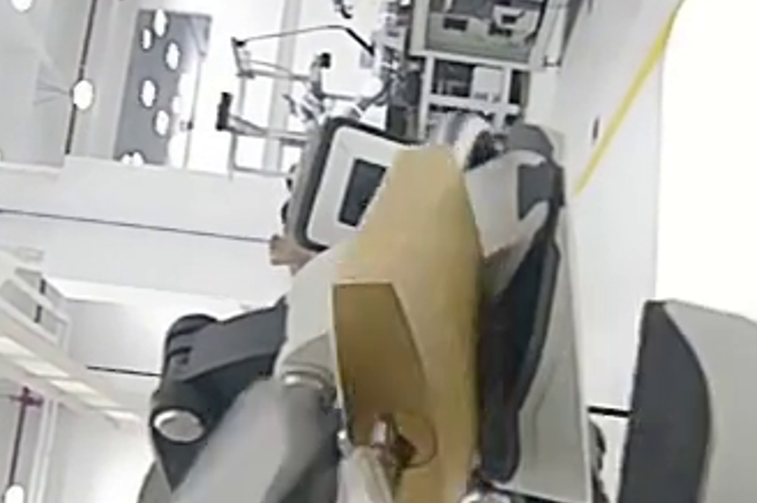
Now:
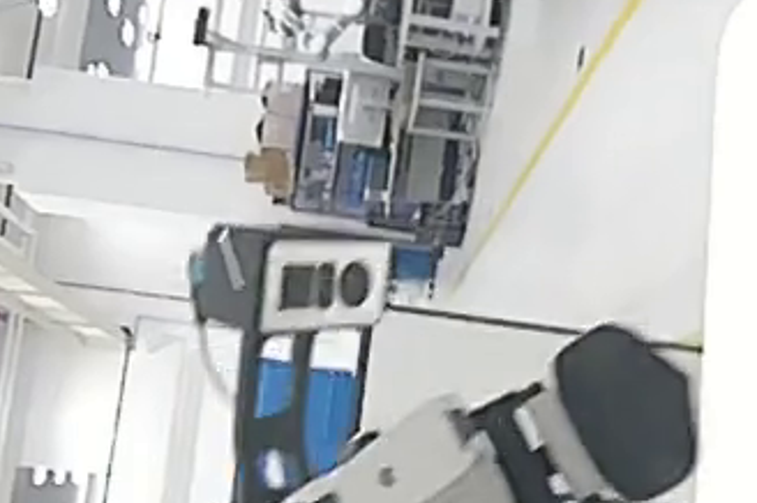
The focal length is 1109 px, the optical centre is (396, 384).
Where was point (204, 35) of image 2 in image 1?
[226, 120]
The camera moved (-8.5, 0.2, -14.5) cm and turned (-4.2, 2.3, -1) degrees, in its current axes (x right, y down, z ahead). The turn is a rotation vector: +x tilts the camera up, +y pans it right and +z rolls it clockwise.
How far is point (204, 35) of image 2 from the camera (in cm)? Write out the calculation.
Same point in image 1: (226, 120)
Lens distortion: small
Without the rotation = (226, 120) rotated by (4.2, -2.3, 1) degrees = (182, 27)
Shift in x = 182 - 204 = -22 px
Pixels from centre = 182 - 396 = -214 px
Depth = (focal length * move right - pixels from centre * move ahead) / shift = (1109 * (-8.5) - (-214) * (-14.5)) / (-22) = (-9426.5 - 3103) / (-22) = -12529.5 / (-22) = 569.5 cm
